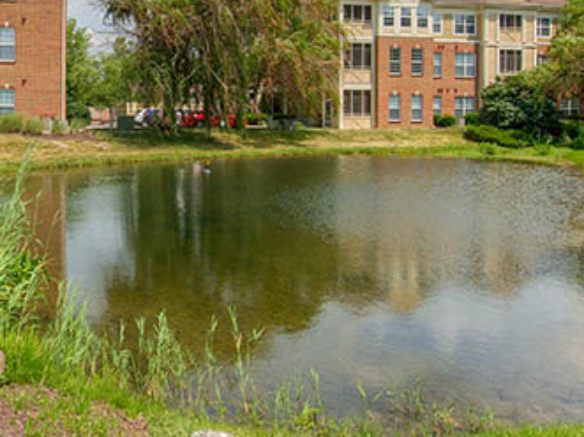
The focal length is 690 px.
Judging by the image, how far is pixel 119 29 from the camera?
112 ft

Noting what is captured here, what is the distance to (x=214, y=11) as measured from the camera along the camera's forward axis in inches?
1333

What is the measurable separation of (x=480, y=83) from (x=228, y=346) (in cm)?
4899

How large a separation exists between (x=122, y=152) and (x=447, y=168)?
14216 millimetres

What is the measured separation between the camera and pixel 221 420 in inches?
260

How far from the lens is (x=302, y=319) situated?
1002cm

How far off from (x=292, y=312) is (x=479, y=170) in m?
22.9

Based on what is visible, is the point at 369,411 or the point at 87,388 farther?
the point at 369,411

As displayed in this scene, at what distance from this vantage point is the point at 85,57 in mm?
63352

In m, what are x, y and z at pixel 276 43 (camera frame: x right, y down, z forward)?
(-0.92, -9.46, 37.07)

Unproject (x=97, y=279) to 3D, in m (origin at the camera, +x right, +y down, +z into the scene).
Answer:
(-3.23, 1.02, 11.29)

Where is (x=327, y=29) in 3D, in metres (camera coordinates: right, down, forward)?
(1.90, -11.13, 40.83)

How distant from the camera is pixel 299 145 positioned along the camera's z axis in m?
39.7

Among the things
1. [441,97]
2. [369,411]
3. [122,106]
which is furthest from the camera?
[122,106]

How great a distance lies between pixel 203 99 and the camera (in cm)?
3757

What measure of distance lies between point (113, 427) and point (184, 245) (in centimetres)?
891

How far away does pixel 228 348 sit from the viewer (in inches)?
343

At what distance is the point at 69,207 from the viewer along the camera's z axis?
59.8ft

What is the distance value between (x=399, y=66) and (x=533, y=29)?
11985 millimetres

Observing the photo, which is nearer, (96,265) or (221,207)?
(96,265)

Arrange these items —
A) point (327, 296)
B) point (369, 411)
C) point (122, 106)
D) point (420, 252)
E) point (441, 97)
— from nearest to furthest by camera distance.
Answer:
point (369, 411)
point (327, 296)
point (420, 252)
point (441, 97)
point (122, 106)

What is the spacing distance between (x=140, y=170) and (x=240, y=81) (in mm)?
10582
